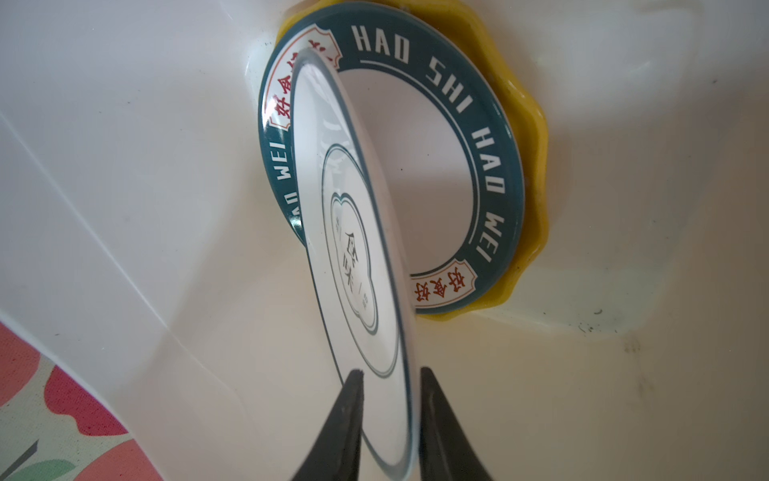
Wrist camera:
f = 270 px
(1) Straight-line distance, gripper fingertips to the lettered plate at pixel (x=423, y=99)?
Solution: 11.0 cm
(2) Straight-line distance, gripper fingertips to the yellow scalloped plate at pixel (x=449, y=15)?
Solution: 13.2 cm
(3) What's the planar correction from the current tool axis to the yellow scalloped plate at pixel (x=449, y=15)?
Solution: right by 2.4 cm, up by 11.2 cm
